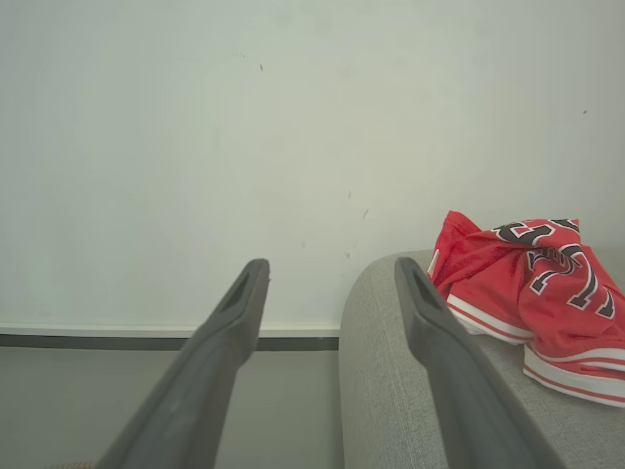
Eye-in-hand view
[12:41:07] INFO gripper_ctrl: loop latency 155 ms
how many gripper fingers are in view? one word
Two
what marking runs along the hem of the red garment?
white and red stripes
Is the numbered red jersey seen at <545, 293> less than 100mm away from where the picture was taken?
no
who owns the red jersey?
Can't tell who owns it from a photo.
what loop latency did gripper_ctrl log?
155 ms
